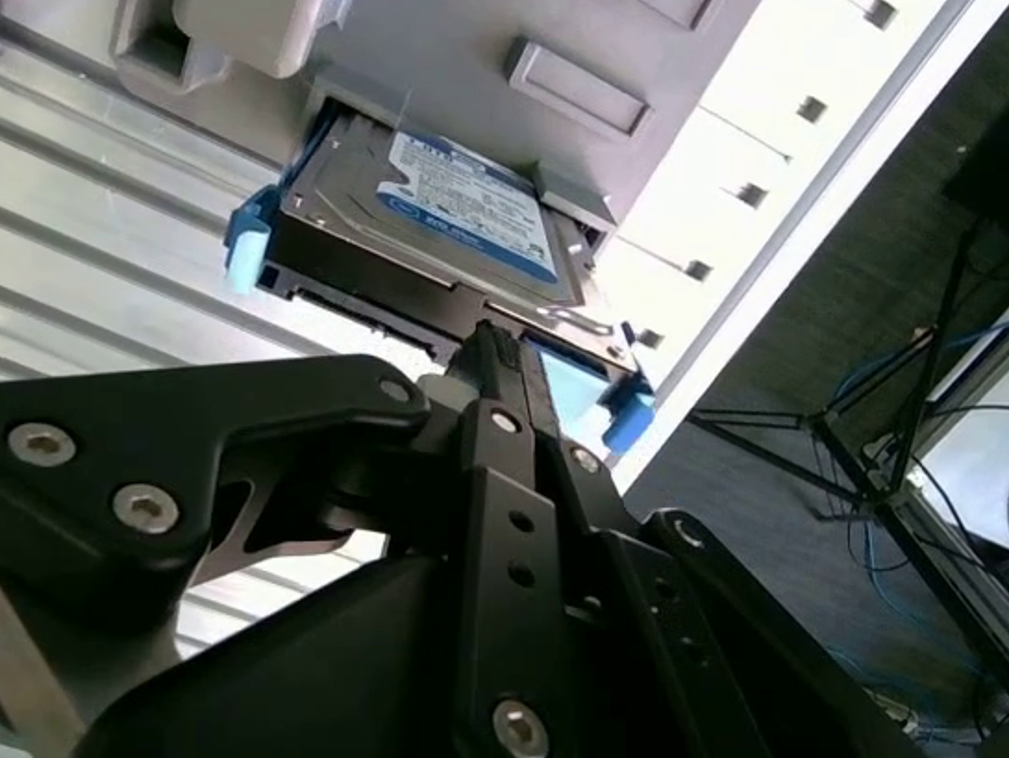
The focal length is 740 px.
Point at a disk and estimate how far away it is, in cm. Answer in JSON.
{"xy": [430, 210], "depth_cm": 21.5}
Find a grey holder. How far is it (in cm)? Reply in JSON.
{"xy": [450, 52], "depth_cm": 28.7}
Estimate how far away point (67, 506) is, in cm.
6.9
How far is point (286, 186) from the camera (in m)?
0.191
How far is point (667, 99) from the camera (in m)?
0.293
